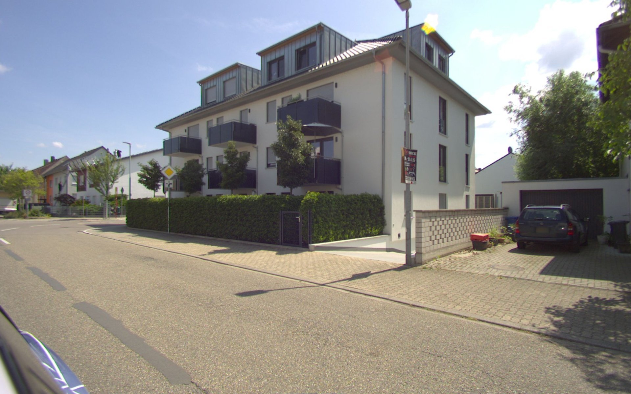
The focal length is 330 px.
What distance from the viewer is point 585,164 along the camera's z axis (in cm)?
1845

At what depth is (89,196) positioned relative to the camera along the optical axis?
144ft

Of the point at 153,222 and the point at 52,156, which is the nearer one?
the point at 153,222

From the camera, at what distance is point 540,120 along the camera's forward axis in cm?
1794

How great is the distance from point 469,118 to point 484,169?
21.6 m

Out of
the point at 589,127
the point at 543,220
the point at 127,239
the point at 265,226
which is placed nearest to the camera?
the point at 543,220

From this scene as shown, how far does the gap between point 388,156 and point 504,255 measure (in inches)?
267

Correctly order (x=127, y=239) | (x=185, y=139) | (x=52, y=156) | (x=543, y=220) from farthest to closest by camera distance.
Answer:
1. (x=52, y=156)
2. (x=185, y=139)
3. (x=127, y=239)
4. (x=543, y=220)

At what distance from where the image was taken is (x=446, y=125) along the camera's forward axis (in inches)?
781

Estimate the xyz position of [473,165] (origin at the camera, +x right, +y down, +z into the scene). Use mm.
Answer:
(11648, -2095, 23476)

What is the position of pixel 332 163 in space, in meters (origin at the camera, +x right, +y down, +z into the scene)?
(1.11, -1.57, 16.35)

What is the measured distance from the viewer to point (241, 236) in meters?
13.6

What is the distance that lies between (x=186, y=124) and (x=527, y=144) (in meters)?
24.6

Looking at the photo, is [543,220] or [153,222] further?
[153,222]

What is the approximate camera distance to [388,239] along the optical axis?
14.4 meters

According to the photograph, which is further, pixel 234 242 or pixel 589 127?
pixel 589 127

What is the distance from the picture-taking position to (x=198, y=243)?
13024 millimetres

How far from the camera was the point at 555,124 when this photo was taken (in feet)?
57.2

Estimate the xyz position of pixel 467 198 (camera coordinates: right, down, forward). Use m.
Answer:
(10.96, 0.20, 22.85)

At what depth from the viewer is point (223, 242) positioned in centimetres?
1315

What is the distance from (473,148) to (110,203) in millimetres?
37201

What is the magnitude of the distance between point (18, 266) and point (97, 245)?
4584 mm

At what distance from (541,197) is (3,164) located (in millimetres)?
80962
